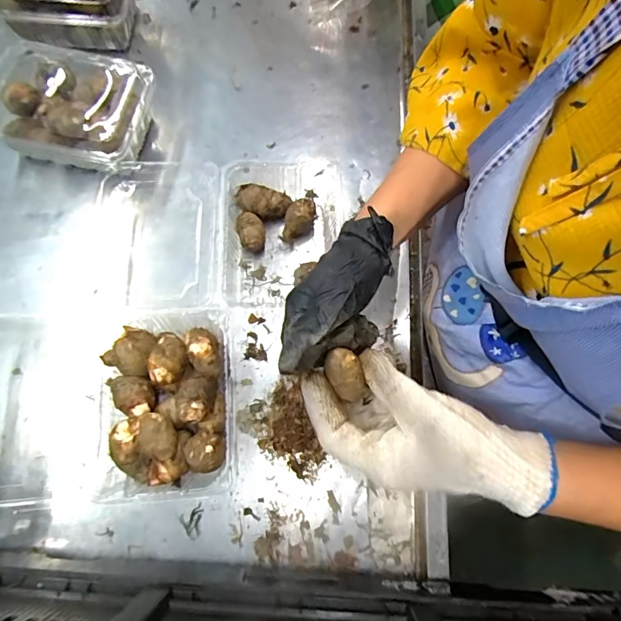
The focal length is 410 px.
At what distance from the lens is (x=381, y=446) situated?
0.264 m

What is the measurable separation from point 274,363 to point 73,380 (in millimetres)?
215

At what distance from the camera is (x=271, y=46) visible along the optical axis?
0.585 metres

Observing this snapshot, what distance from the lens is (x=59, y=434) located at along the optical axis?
0.424 metres

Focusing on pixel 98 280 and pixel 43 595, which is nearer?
pixel 43 595

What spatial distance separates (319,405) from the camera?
0.900 feet

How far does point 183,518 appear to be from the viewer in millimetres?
398

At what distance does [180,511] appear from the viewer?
40.0 centimetres

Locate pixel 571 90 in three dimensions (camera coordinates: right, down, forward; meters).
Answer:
(0.129, -0.109, 0.206)

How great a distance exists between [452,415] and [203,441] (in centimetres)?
22.3

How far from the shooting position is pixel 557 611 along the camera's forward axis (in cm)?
32.5

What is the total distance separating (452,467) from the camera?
0.826 feet

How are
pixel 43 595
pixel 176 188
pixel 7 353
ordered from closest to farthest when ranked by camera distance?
pixel 43 595 < pixel 7 353 < pixel 176 188

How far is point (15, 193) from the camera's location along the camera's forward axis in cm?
50.3

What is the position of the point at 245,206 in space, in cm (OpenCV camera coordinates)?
(-7.4, -11.9, 47.5)

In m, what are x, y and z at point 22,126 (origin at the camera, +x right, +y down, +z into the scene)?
(-0.336, -0.215, 0.484)

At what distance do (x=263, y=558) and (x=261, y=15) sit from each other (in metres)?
0.689

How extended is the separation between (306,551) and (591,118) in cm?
40.2

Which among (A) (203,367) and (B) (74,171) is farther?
(B) (74,171)

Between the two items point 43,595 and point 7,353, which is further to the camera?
point 7,353

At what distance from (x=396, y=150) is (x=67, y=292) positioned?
433 mm

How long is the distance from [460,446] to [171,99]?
54.9 cm

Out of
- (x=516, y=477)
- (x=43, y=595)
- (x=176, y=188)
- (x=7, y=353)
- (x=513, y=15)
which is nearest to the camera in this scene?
(x=516, y=477)
